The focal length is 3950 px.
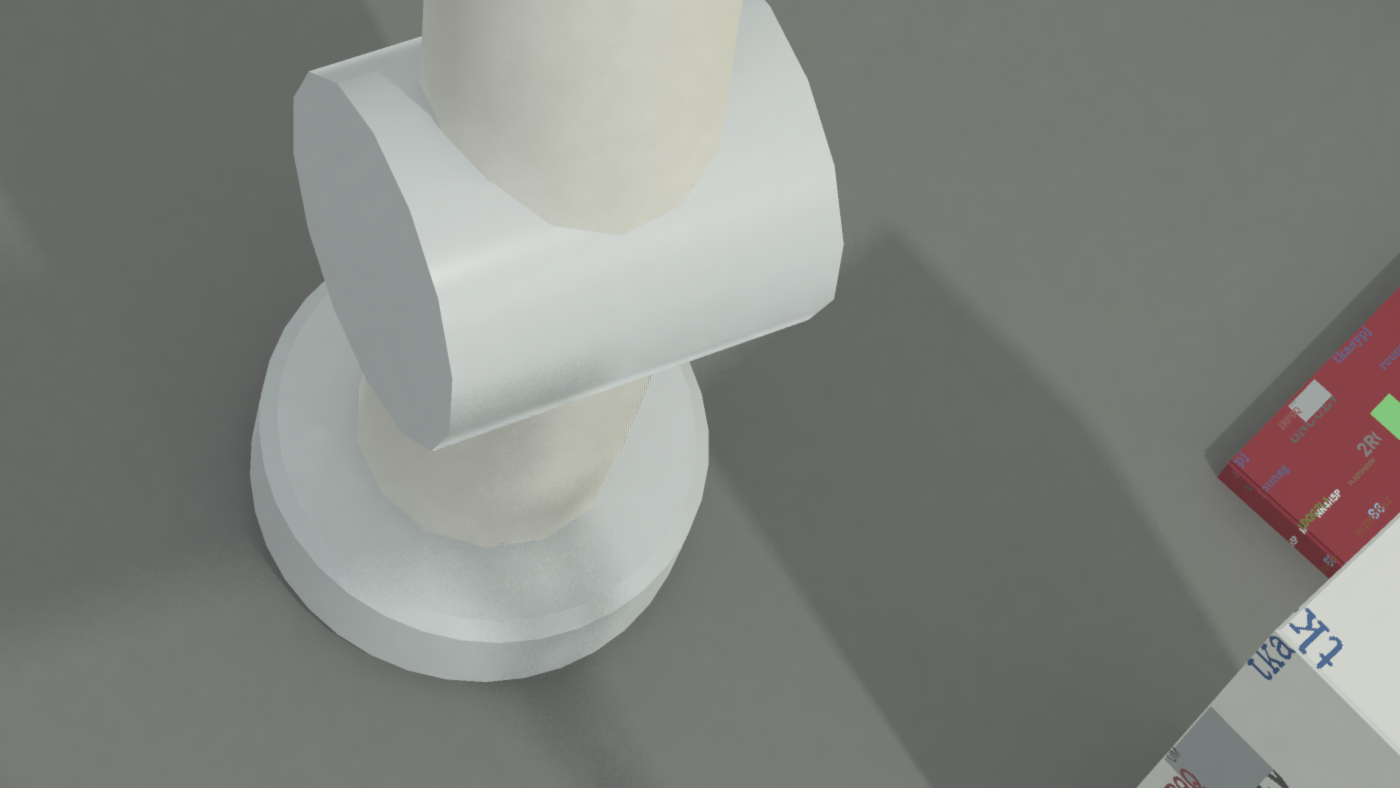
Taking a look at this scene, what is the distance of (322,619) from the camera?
0.965m

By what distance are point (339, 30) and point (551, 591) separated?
7.10 inches

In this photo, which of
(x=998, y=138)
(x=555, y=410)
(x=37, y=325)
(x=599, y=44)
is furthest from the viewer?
(x=998, y=138)

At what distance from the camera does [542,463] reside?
906 mm

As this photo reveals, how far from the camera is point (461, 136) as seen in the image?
2.633 ft

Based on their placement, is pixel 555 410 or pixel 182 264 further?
pixel 182 264

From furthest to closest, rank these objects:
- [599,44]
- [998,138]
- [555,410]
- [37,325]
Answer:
1. [998,138]
2. [37,325]
3. [555,410]
4. [599,44]

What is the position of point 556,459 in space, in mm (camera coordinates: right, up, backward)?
(-33, -15, -905)

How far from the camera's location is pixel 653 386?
3.195 feet

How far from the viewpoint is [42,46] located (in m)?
1.021

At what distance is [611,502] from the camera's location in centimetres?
95.9

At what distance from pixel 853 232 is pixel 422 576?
0.558 ft

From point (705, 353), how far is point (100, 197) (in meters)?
0.216

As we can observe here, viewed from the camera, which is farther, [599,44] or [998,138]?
[998,138]

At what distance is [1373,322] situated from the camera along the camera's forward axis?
3.440 ft

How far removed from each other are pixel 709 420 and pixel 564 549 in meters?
0.076

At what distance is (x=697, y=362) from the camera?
101.8 cm

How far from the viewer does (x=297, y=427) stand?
3.122 ft

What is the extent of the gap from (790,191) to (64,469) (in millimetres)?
236

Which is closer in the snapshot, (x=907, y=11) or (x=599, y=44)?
(x=599, y=44)

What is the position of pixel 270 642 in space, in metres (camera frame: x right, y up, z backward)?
(-0.105, -0.061, -0.965)

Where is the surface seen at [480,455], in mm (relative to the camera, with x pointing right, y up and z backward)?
(-50, -14, -902)

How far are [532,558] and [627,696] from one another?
0.050 meters
